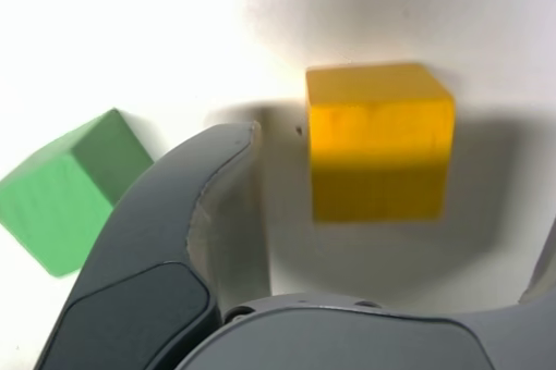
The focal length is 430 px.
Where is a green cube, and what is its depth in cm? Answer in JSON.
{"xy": [69, 189], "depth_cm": 13.4}
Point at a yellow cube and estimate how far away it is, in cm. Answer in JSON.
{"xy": [379, 140], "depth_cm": 12.0}
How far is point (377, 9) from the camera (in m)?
0.142
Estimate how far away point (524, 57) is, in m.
0.146
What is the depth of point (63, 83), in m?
0.161
